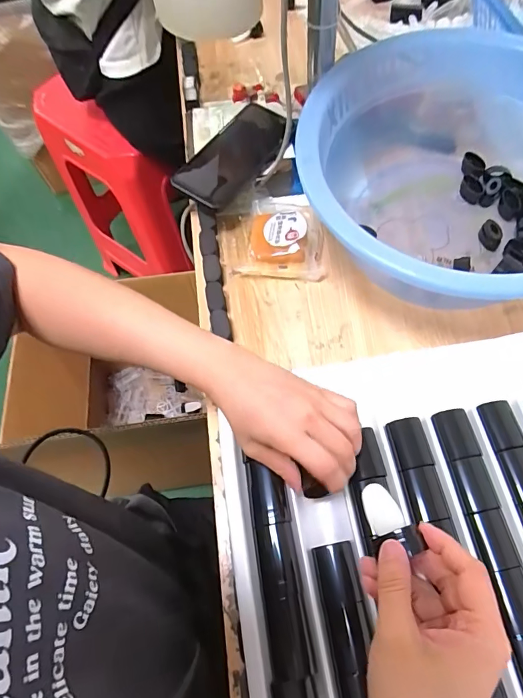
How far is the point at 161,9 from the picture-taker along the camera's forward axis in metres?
0.43

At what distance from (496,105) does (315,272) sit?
0.34 meters

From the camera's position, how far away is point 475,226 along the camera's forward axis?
51.3cm

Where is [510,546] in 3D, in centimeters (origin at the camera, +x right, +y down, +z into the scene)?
(20.3, 16.0, 28.2)

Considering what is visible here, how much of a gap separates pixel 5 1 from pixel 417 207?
1224 mm

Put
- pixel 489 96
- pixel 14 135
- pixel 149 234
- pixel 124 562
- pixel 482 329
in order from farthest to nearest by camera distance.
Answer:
pixel 14 135
pixel 149 234
pixel 489 96
pixel 482 329
pixel 124 562

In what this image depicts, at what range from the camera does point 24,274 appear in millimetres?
346

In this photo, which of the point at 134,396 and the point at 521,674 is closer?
the point at 521,674

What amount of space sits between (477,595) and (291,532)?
0.535 feet

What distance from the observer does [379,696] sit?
0.17 meters

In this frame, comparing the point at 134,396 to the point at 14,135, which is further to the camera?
the point at 14,135

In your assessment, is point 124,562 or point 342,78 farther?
point 342,78

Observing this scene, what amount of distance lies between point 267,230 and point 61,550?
375 mm

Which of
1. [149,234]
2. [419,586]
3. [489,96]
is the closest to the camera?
[419,586]

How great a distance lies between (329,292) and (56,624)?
393 mm

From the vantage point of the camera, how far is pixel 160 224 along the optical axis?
1088 millimetres

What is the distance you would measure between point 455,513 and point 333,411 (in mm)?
139

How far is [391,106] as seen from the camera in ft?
1.84

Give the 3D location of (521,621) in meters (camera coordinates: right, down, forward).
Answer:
(0.196, 0.205, 0.252)

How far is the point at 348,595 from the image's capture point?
0.930ft

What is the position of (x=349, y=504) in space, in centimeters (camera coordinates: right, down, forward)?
(7.7, 13.6, 32.1)

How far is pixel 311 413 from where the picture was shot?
28.6cm

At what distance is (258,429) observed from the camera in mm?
289
